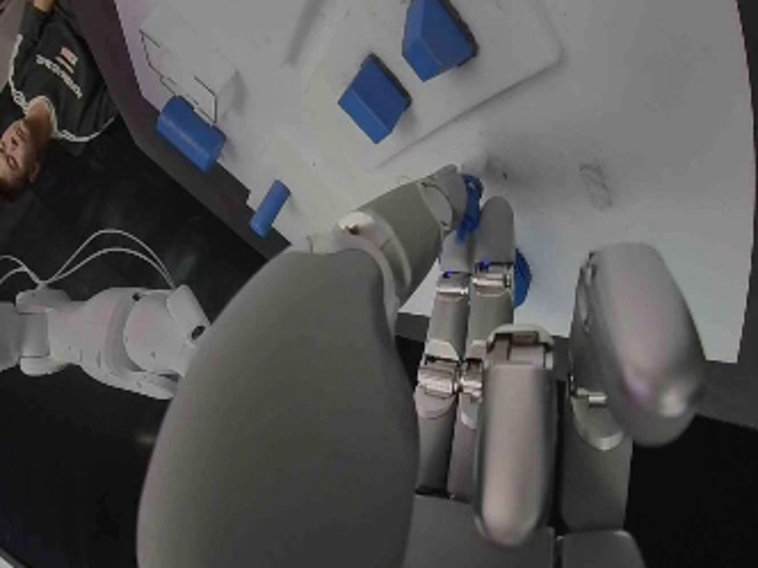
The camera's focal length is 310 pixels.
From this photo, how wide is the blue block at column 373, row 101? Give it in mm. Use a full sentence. Width-wise, the blue block at column 373, row 101 comes in at 20 millimetres.
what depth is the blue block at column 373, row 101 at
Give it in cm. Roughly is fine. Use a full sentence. Looking through the camera, the blue block at column 373, row 101 is about 10 centimetres away.
